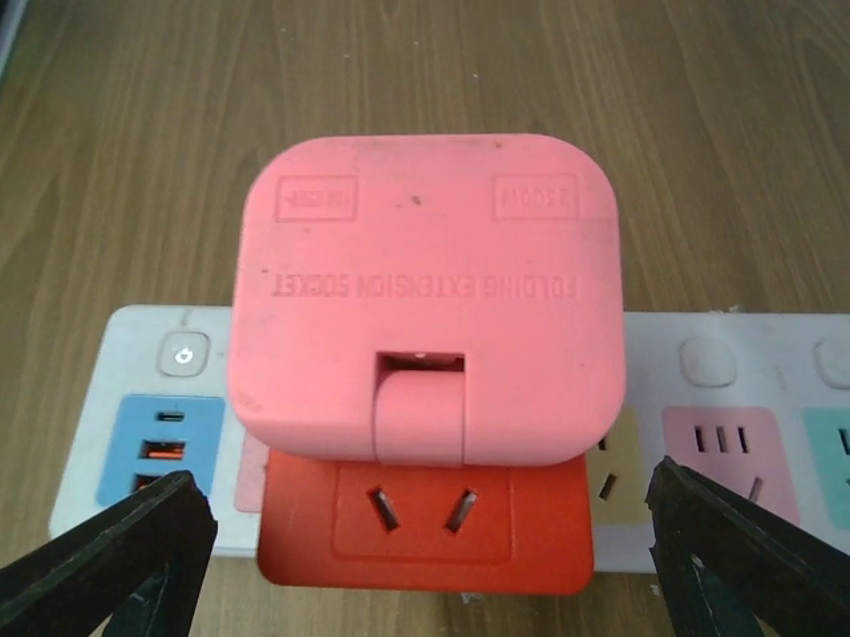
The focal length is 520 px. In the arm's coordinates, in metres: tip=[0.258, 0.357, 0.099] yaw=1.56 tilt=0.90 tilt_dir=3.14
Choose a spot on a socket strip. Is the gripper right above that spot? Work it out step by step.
Socket strip: pixel (753, 368)
Spot straight below the gripper: (429, 498)
Gap right in the image ≈ 0.101 m
Gap up in the image ≈ 0.043 m
Image right, in the arm's axes = (cos(yaw), sin(yaw)) = (cos(1.56), sin(1.56)) = (0.011, 1.000)
Image up, in the arm's axes = (-sin(yaw), cos(yaw)) = (-1.000, 0.011)
Move = gap right × image right + gap up × image up = 0.101 × (0.011, 1.000) + 0.043 × (-1.000, 0.011) = (-0.042, 0.101) m
Goal = tip + move = (0.258, 0.357) + (-0.042, 0.101) = (0.216, 0.458) m
Length of the move = √((-0.042)² + 0.101²) = 0.109 m
Lined up (within 0.02 m)? 0.109 ≥ 0.02, so no
